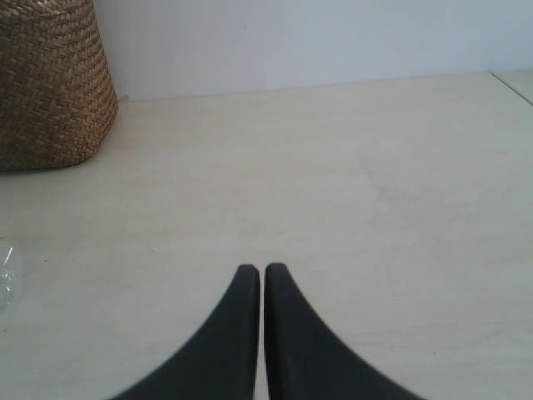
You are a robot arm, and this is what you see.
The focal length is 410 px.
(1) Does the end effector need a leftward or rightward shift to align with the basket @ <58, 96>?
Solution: Easy: left.
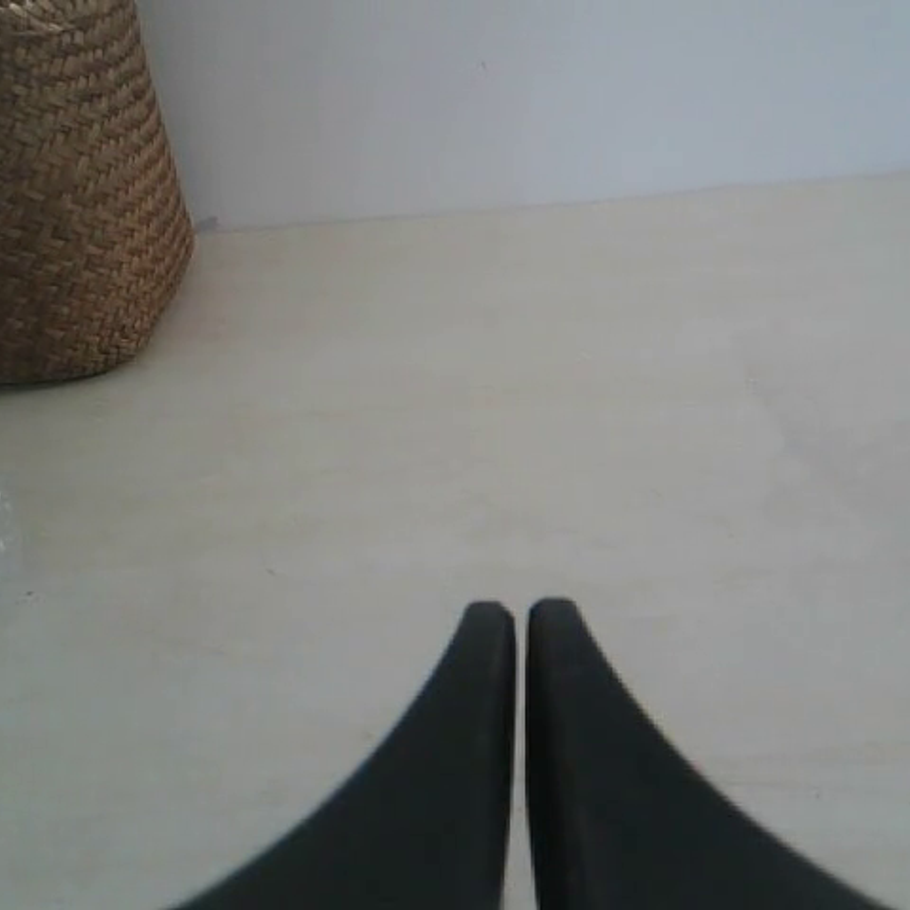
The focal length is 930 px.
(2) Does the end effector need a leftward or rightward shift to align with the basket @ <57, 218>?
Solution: Easy: left.
